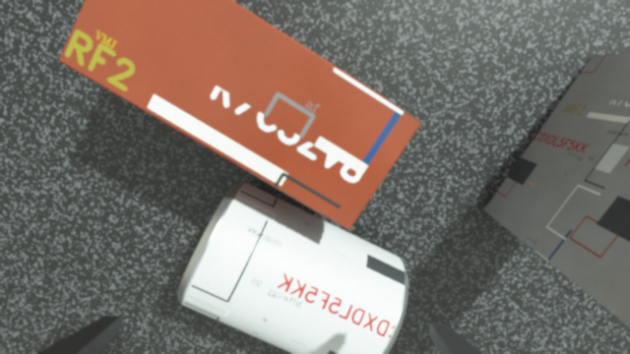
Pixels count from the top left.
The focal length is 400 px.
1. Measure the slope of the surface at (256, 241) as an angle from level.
Roughly 40 degrees.
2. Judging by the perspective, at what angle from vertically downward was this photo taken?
Roughly 14 degrees.
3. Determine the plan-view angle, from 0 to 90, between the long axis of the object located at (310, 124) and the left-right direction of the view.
Roughly 32 degrees.
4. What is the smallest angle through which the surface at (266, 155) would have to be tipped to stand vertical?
Roughly 90 degrees.
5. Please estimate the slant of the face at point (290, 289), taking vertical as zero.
Roughly 73 degrees.
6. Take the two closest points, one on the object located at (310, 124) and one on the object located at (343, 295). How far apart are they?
Roughly 16 millimeters.
